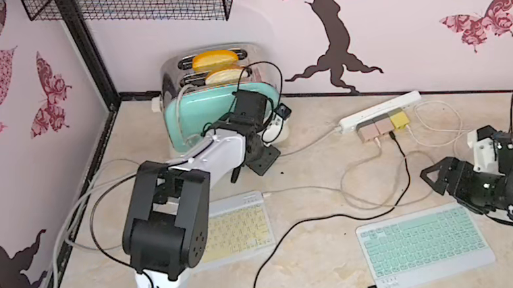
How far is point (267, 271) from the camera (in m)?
0.932
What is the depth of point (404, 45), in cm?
118.1
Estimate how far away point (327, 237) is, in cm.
97.5
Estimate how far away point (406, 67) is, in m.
1.235
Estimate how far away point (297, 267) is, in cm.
94.0
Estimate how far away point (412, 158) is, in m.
1.106
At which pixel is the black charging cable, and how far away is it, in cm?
(398, 146), 113.0 cm
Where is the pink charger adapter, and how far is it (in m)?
(370, 133), 1.131 m
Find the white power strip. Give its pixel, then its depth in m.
(348, 125), 1.130 m
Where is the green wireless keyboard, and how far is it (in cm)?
(402, 252), 95.4 cm
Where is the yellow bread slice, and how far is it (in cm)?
(213, 60), 103.1 cm
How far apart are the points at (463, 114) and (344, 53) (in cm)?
33.2
